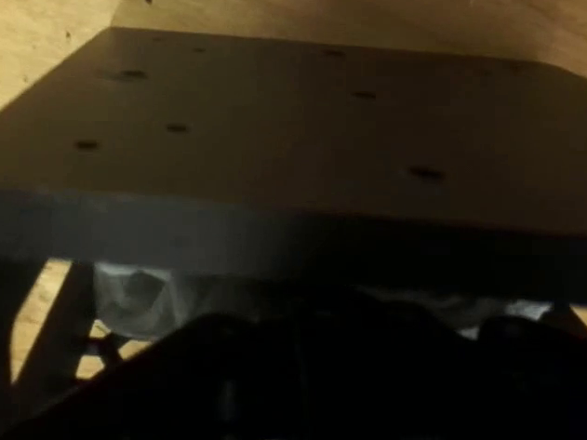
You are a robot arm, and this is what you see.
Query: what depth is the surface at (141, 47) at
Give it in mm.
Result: ~177 millimetres
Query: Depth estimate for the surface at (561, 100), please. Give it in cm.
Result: ~16.5 centimetres
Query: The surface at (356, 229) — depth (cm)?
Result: ~8.6 centimetres
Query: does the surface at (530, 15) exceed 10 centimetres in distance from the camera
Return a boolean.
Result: True
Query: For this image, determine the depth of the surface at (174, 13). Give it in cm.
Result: ~20.2 centimetres
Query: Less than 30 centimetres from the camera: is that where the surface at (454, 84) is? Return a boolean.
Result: True
